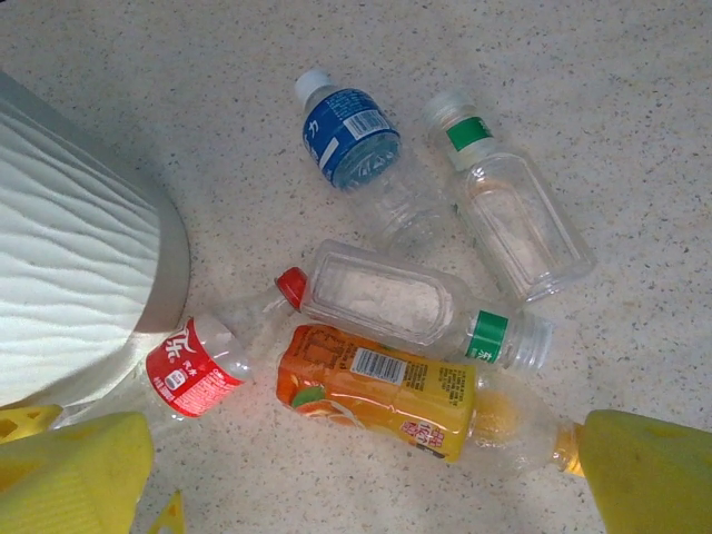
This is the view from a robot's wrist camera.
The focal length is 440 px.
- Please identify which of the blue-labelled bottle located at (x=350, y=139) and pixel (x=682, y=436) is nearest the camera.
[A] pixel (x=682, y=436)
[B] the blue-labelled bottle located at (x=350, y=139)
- [A] pixel (x=682, y=436)
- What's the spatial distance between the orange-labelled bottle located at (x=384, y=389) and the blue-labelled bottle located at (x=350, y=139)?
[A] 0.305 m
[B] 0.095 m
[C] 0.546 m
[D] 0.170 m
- [D] 0.170 m
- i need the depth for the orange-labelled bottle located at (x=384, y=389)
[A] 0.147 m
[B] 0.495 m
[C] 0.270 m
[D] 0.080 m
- [C] 0.270 m
